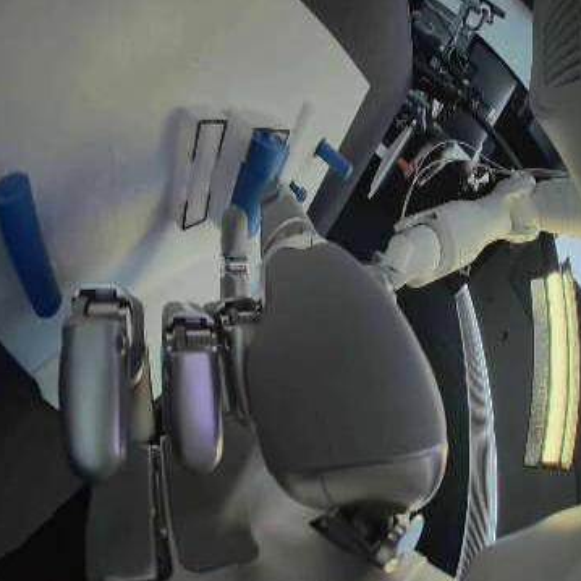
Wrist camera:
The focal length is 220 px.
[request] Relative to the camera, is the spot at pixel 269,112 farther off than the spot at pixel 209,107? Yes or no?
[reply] Yes
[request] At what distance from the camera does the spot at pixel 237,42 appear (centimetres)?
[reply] 7.7 cm or so.
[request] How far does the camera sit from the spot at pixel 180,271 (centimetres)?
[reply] It's about 15.7 cm away.
